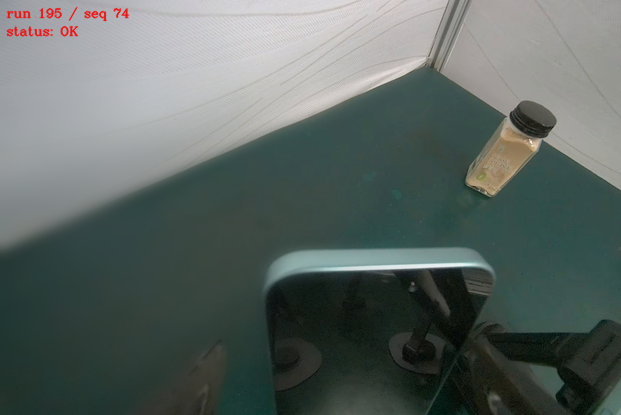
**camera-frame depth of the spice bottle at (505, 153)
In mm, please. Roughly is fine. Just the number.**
286

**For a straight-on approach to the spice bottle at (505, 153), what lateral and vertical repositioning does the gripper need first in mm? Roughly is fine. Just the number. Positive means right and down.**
189, -16

